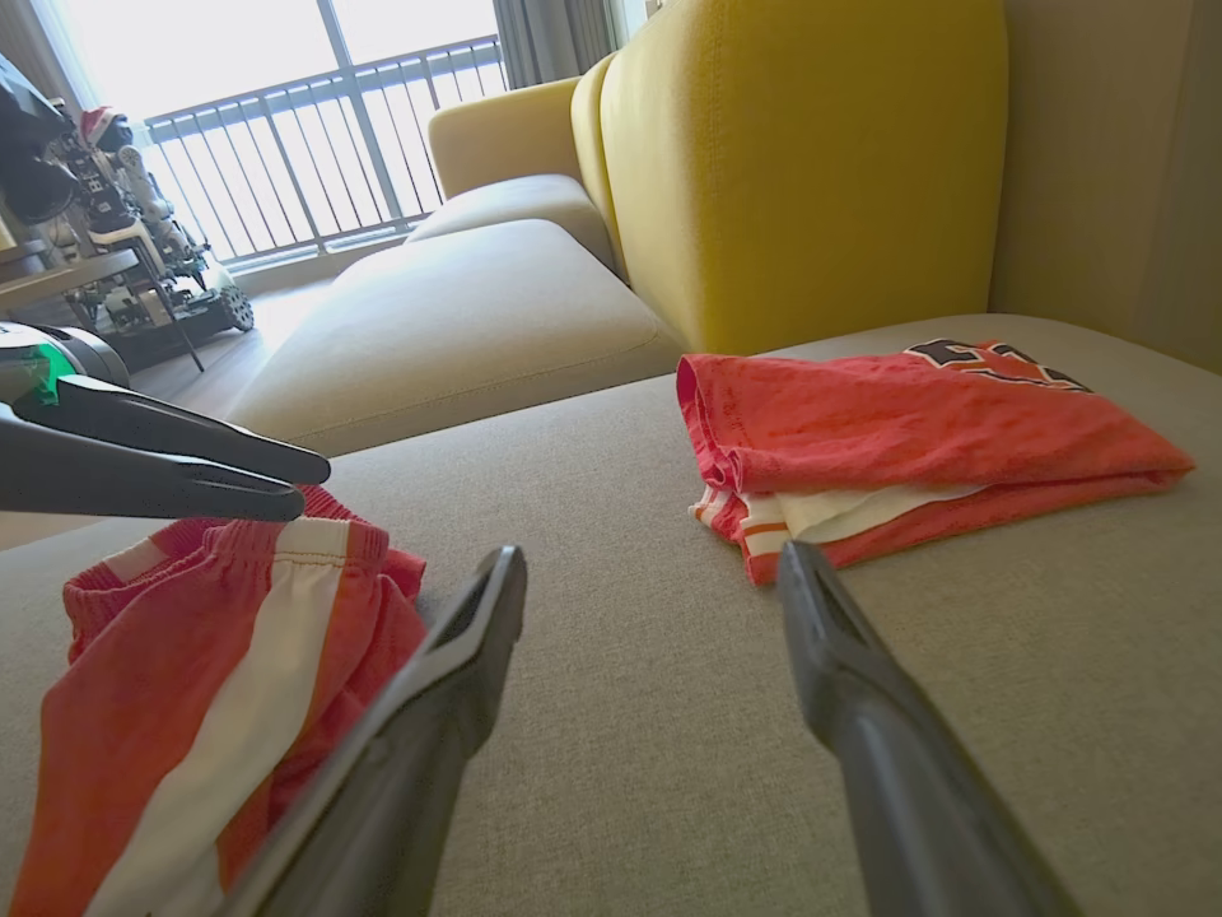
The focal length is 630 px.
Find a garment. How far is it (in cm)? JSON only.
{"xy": [870, 454], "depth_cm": 28.1}
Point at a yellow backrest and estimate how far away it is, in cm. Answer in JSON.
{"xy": [807, 116], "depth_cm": 56.2}
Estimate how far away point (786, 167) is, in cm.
58.5
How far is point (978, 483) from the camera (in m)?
0.277
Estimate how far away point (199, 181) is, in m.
3.527
